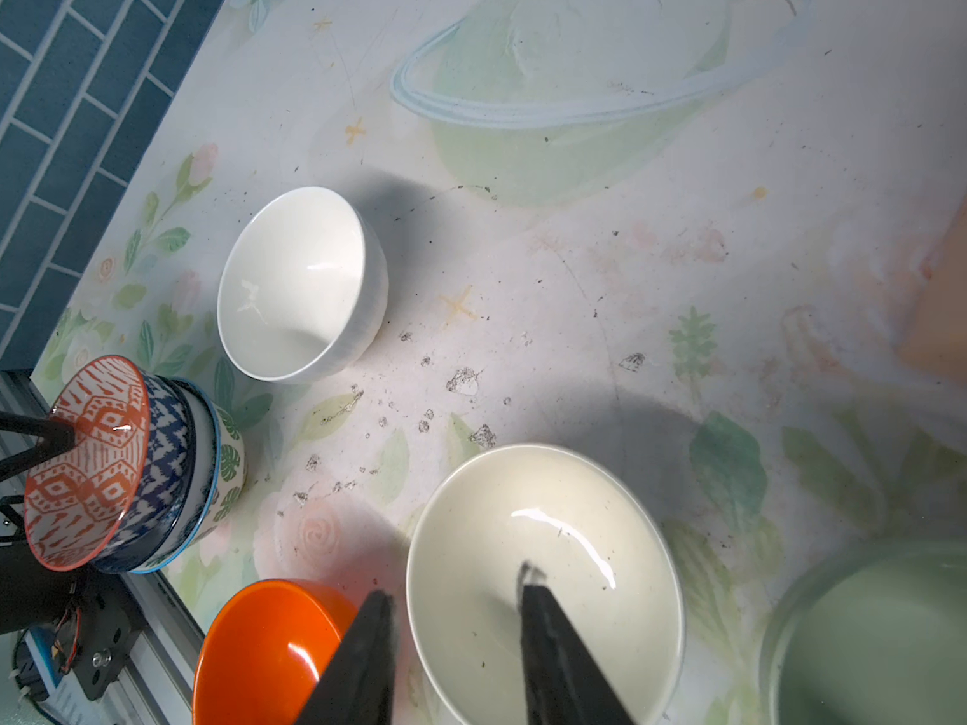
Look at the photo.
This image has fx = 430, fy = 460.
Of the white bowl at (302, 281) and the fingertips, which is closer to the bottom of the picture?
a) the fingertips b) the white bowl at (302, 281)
a
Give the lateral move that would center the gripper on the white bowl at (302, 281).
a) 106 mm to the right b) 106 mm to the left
b
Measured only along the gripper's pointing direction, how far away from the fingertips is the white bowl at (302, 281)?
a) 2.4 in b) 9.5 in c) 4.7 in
b
